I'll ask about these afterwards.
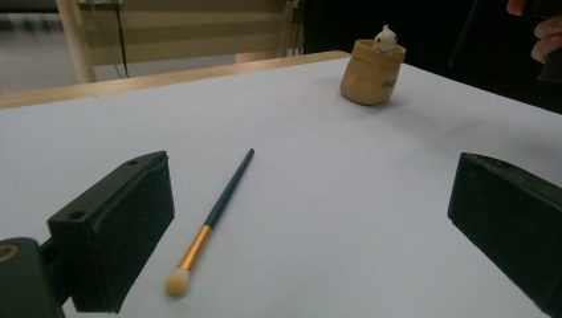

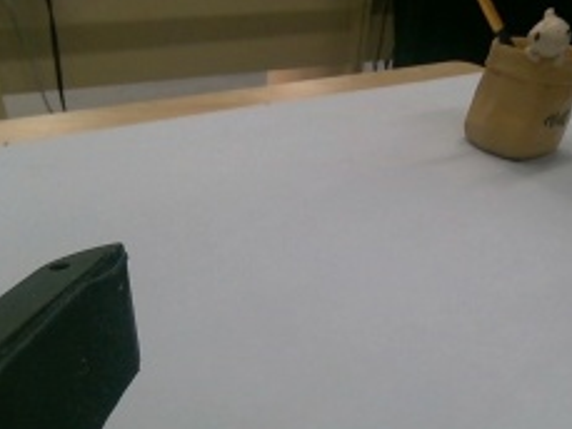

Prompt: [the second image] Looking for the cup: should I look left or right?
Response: right

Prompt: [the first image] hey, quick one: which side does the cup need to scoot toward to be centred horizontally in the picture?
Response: left

